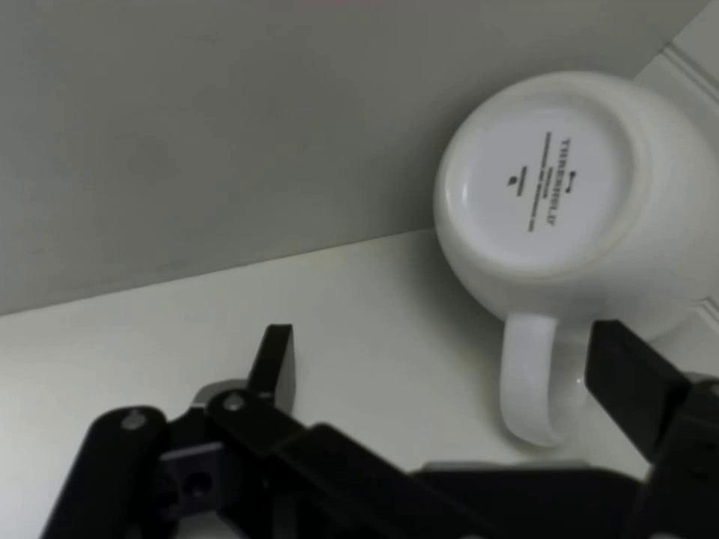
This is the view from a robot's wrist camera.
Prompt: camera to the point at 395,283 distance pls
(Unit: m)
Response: 0.218 m

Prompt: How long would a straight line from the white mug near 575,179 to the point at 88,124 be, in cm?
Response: 13.6 cm

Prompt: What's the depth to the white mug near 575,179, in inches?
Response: 6.7 in

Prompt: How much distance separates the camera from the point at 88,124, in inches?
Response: 4.0 in

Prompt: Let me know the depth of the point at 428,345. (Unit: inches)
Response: 8.2 in

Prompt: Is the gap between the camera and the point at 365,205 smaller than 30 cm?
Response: yes

